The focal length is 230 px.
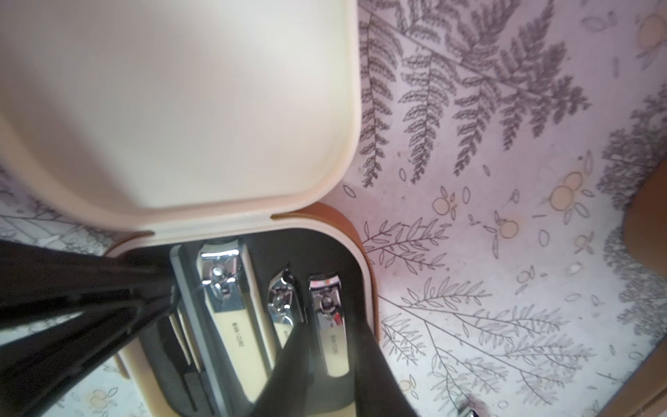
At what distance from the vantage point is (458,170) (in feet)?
0.319

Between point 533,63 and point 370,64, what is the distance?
61 millimetres

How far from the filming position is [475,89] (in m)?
0.089

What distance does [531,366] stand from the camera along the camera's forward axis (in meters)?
0.131

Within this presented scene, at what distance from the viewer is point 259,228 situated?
2.97 inches

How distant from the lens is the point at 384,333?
0.399ft

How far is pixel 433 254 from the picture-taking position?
0.108 m

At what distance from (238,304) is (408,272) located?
76 millimetres

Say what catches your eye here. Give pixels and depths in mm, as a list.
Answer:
- small clipper (334, 351): 98 mm
- cream case (180, 108): 67 mm

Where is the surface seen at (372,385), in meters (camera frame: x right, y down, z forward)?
(0.012, 0.046, 0.065)

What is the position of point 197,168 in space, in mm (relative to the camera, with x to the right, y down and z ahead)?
(-43, -11, 76)

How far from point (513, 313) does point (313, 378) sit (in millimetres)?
105

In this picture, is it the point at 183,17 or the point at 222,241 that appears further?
the point at 222,241

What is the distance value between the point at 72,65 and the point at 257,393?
128 millimetres

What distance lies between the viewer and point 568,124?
3.68 inches

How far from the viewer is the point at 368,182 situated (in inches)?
3.86

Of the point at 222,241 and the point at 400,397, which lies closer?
the point at 400,397

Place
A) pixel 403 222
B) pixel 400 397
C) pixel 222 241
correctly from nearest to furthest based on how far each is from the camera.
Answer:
pixel 400 397
pixel 222 241
pixel 403 222
